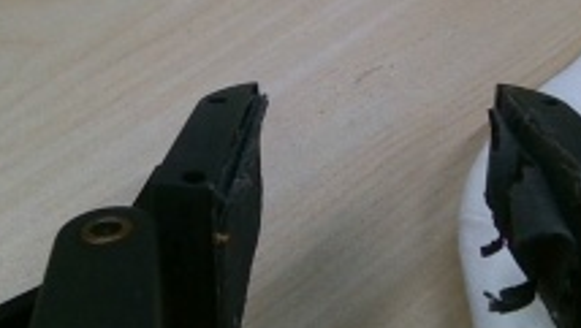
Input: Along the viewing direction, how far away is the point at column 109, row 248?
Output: 6.8 cm
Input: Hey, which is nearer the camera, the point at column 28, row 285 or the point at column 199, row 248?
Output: The point at column 199, row 248
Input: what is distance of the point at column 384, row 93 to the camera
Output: 15.0 cm
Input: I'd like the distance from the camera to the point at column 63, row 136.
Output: 14.1 cm
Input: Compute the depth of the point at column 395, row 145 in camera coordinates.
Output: 14.4 cm
